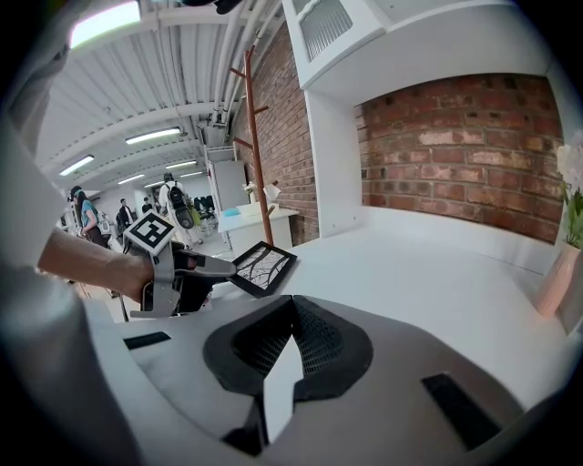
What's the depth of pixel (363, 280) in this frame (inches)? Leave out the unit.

10.1

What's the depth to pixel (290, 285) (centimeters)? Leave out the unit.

27.6

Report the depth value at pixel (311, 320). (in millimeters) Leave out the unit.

78

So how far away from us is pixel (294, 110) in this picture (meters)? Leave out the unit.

0.825

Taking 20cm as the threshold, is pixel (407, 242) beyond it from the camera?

Yes.

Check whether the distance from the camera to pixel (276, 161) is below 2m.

Yes.

